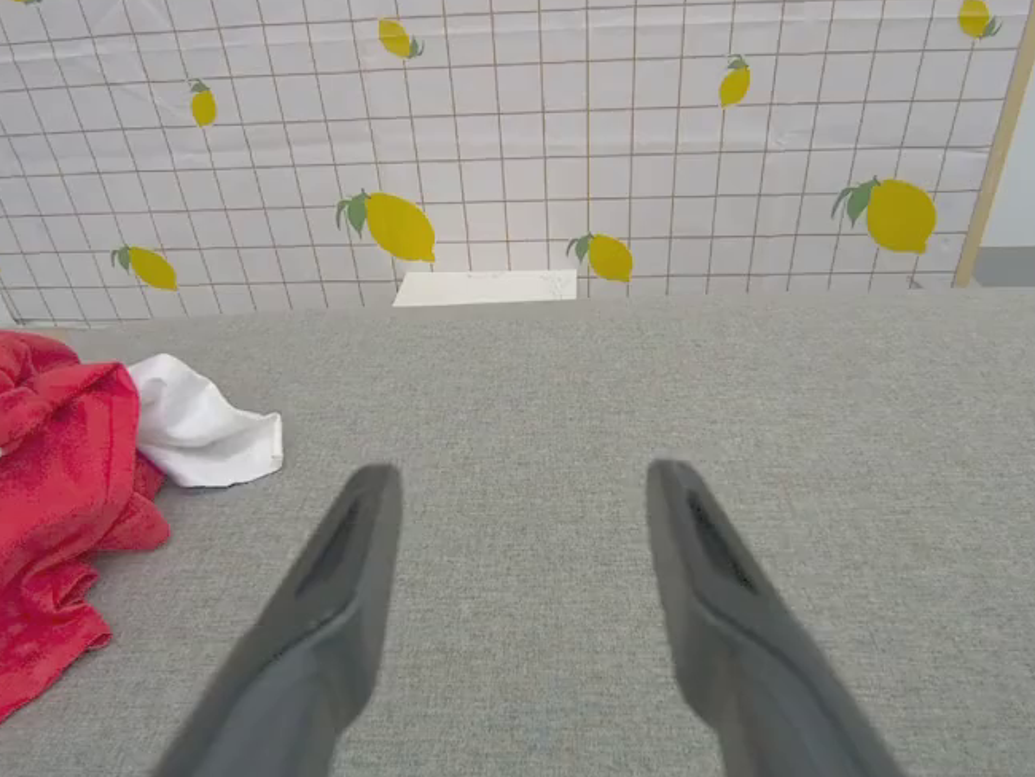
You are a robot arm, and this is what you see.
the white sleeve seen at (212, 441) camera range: 32.4 cm.
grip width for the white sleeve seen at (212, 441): 4.1 cm.
